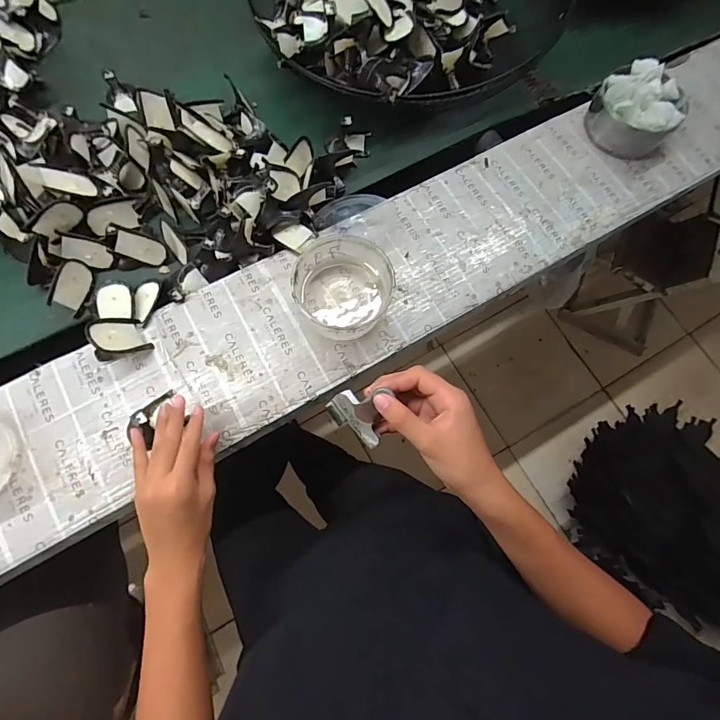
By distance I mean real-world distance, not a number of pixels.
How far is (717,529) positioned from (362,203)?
47.57 inches

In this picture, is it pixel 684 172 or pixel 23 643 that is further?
pixel 684 172

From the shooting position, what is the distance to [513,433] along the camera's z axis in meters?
1.36

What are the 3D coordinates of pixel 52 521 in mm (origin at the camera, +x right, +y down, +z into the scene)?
(-334, 176, 451)

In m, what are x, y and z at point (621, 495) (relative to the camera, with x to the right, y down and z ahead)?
(0.729, 0.377, 1.155)

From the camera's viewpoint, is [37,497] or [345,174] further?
[345,174]

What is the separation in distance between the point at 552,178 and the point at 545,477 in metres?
0.97

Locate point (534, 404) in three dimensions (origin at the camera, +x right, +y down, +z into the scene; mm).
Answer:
(575, 148, 1367)

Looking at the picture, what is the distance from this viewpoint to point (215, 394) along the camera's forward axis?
1.622 feet

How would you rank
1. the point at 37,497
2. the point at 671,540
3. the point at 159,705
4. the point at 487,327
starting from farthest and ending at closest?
the point at 487,327, the point at 671,540, the point at 37,497, the point at 159,705

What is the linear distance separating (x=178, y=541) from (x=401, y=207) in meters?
0.49

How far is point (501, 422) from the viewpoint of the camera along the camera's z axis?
1.38m

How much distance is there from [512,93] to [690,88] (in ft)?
1.09

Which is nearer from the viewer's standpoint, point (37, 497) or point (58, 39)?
point (37, 497)

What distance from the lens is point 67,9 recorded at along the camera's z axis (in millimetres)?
691

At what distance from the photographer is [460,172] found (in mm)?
606

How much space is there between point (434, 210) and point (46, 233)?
0.49 meters

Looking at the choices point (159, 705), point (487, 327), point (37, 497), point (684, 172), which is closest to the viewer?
point (159, 705)

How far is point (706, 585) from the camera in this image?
108.7cm

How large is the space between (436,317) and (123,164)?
46.2cm

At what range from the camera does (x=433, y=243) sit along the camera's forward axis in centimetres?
56.7

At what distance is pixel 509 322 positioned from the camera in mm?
1530

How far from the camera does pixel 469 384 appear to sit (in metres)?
1.41
